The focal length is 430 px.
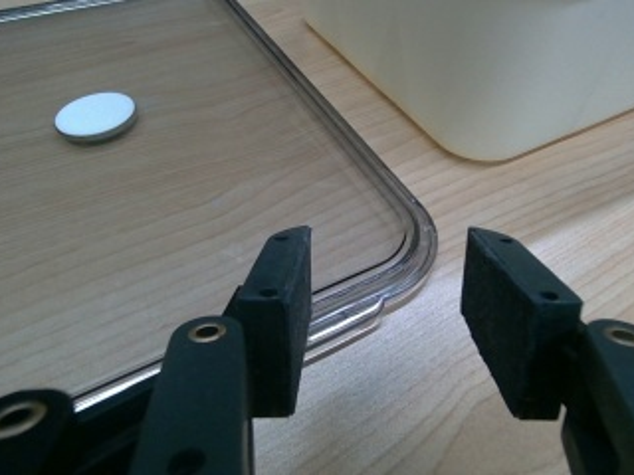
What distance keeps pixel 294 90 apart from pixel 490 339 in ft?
0.579

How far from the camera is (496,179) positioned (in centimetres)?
18.0

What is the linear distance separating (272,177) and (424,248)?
0.071m

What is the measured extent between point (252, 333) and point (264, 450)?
0.058 metres

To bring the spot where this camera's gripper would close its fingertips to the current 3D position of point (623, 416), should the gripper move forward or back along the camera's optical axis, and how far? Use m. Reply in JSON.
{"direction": "back", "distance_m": 0.062}

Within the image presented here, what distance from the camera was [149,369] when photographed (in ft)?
0.424

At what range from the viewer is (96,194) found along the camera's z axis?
0.181 m

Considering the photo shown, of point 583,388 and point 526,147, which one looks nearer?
point 583,388

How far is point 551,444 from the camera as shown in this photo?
0.113 meters

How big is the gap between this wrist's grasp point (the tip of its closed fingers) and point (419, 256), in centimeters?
4.5

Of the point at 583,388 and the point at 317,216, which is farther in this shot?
the point at 317,216

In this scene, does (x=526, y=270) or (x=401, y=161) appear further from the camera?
(x=401, y=161)

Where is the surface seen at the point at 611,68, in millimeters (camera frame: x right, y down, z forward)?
(119, -69, 165)

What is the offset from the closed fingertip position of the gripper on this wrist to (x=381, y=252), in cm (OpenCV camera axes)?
(0.6, -0.2, 4.3)

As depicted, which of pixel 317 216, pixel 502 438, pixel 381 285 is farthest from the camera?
pixel 317 216

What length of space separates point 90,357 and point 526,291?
4.94 inches

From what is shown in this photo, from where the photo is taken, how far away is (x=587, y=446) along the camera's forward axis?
6.0 cm

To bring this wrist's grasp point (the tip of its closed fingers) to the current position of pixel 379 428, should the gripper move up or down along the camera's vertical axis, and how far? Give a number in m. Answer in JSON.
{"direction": "down", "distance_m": 0.046}

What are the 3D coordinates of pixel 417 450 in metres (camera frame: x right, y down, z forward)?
(0.027, 0.058, 0.114)

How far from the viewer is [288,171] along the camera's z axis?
186 millimetres

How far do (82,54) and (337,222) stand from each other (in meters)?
0.197

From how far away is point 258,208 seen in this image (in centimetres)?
17.3

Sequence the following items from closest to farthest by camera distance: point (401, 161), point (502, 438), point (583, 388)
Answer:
point (583, 388), point (502, 438), point (401, 161)

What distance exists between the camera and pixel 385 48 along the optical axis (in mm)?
199

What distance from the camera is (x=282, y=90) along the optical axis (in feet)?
0.743

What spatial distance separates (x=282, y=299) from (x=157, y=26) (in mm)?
267

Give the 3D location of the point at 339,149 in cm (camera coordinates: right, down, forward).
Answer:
(1.0, -4.0, 19.4)
